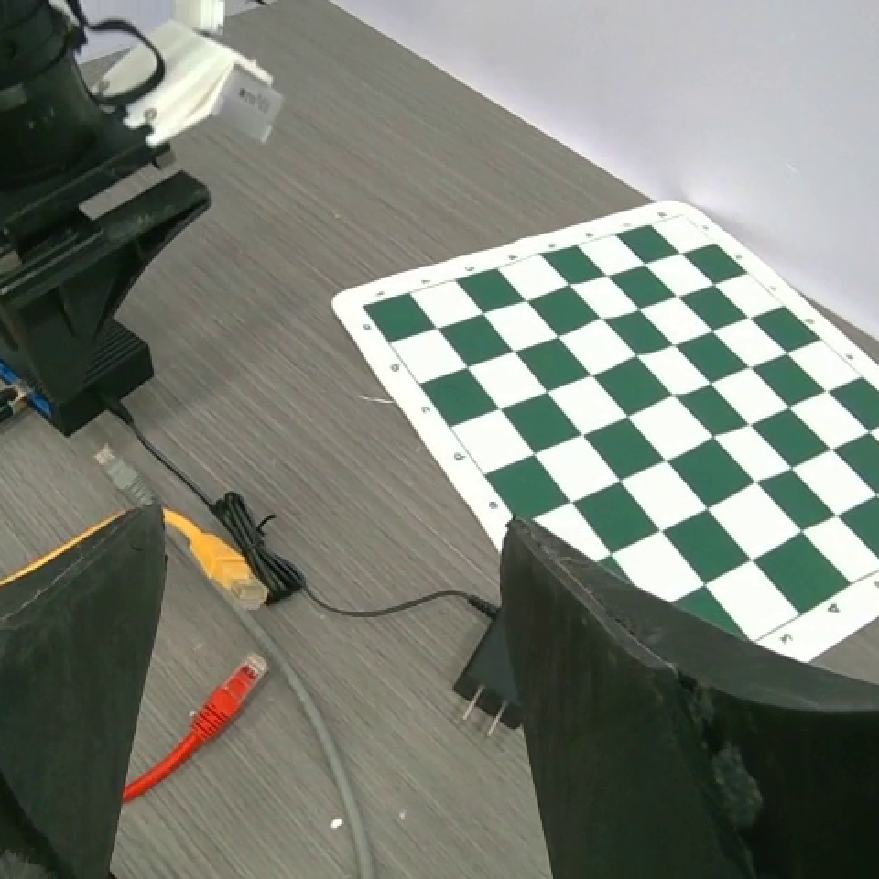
How far do I need to slide sideways to line up with the black power adapter? Answer in centimeters. Round it.

right by 7 centimeters

to reach the green-and-white checkerboard sheet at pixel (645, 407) do the jaws go right?

yes

Looking at this photo, what's the depth of the green-and-white checkerboard sheet? Answer in centimeters. Round it.

around 50 centimeters

